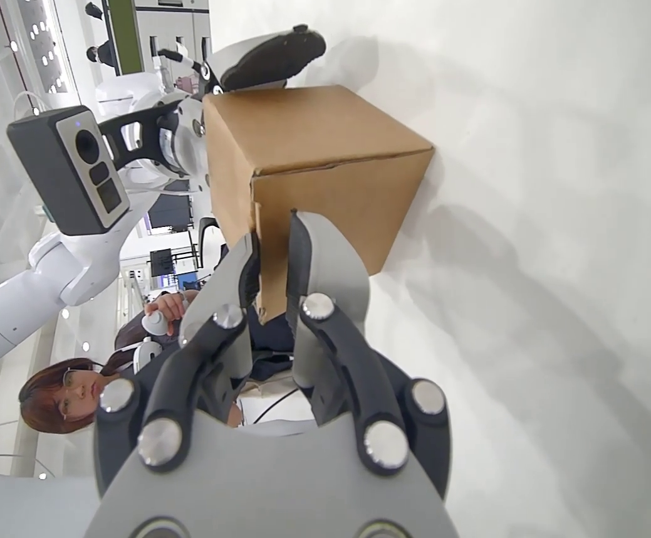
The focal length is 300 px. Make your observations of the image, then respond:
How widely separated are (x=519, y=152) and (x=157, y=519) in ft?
0.424

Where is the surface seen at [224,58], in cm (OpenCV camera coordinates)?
(-4.7, -9.9, 12.3)

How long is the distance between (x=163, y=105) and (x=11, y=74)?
748.1 centimetres

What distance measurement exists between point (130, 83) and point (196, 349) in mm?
284

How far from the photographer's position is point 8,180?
4.176 meters

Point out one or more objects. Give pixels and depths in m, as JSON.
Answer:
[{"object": "carton", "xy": [319, 150], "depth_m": 0.103}]

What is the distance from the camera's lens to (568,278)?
0.311 ft

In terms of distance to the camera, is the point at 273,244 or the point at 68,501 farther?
the point at 68,501

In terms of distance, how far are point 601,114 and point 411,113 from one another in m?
0.070

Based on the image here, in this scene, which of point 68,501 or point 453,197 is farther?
point 68,501

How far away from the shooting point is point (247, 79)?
13.3cm

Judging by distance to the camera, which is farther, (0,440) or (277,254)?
(0,440)

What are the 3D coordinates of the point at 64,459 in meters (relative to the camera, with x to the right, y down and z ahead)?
(-3.446, 2.575, 3.598)

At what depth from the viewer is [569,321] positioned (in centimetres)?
9.8

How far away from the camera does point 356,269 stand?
98 mm

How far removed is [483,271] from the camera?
12.1 centimetres

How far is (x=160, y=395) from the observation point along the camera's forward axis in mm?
65

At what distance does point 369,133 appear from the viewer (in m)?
0.120
